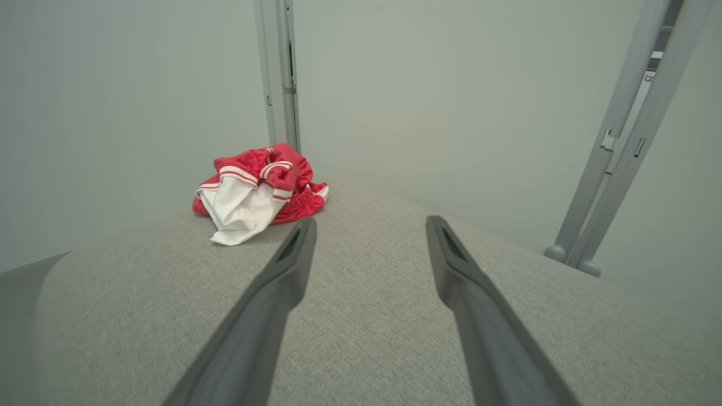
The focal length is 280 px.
Query: Looking at this photo, what's the depth of the spot at pixel (169, 335)? Roughly is fine.
Result: ~253 millimeters
Query: Work out how far the spot at pixel (169, 335) is from the spot at pixel (142, 266). Roughly is fine.
Result: ~130 millimeters
Query: How distant is the spot at pixel (347, 299) from the spot at pixel (125, 360)? Roughly is fine.
Result: ~203 millimeters
Query: delta depth the spot at pixel (57, 303) vs the spot at pixel (125, 360)? Roughly is fine.
Result: ~61 millimeters
Query: Depth of the spot at pixel (160, 201) from the viewer? Roughly is fine.
Result: ~940 millimeters
Query: Measure the straight-line distance from the spot at pixel (57, 303) to the spot at pixel (431, 354). Roughly is fine.
Result: ~406 millimeters
Query: What distance is the spot at pixel (431, 354) from the camera at? Roughly is fine.
Result: ~231 millimeters
